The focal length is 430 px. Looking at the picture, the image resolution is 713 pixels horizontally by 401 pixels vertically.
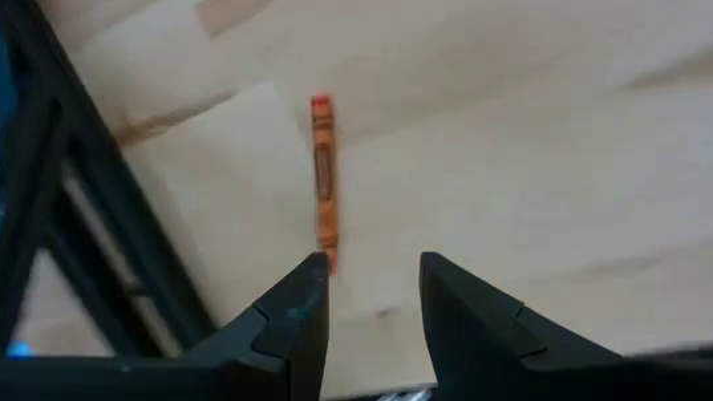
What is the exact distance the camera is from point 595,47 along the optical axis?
16.4 centimetres

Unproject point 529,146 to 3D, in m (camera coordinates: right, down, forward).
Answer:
(0.073, -0.023, 0.184)

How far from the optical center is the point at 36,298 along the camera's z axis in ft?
0.978

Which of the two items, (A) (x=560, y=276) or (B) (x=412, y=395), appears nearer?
(A) (x=560, y=276)

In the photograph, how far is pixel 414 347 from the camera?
0.776 feet

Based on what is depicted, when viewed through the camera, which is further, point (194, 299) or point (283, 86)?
point (194, 299)

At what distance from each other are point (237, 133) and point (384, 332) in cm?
13.3

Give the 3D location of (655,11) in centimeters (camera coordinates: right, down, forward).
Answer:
(10.6, -6.8, 15.6)

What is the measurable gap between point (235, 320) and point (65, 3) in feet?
0.746

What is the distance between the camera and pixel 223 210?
9.24 inches

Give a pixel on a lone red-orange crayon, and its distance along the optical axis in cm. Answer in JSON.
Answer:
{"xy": [323, 174], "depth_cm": 20.9}

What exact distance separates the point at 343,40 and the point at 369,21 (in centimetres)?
1.4

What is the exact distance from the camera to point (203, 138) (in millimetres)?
221

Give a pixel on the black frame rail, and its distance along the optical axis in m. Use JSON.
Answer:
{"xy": [32, 185], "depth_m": 0.194}

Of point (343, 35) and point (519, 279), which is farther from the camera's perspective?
point (519, 279)

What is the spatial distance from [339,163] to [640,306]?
15.1 cm

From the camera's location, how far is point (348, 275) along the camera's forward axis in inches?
9.05

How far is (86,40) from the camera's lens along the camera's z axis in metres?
0.217

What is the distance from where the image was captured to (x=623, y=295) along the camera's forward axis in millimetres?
197
